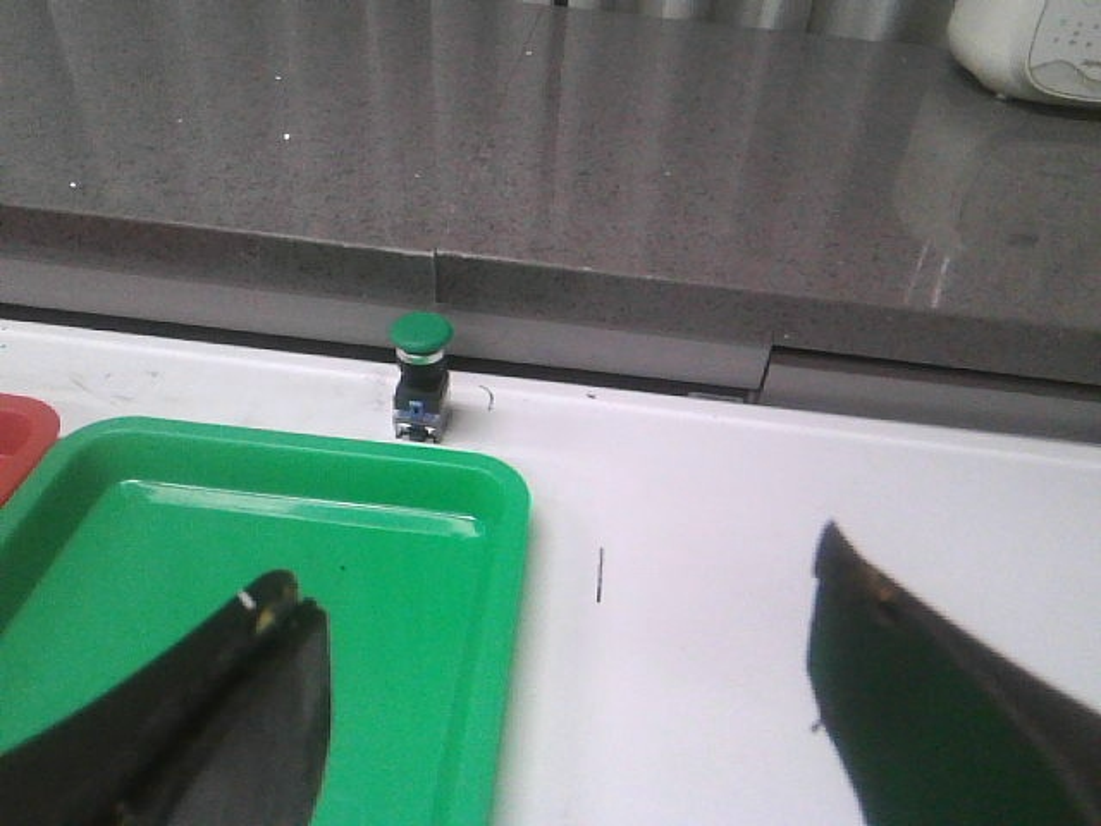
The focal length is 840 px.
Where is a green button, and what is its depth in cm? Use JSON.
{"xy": [418, 334], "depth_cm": 50.0}
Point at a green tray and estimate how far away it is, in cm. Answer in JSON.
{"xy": [147, 517], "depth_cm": 46.6}
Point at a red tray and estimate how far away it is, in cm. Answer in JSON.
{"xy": [28, 420], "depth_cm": 47.8}
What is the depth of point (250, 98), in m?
0.72
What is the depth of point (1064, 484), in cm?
54.7
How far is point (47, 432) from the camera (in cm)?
47.3
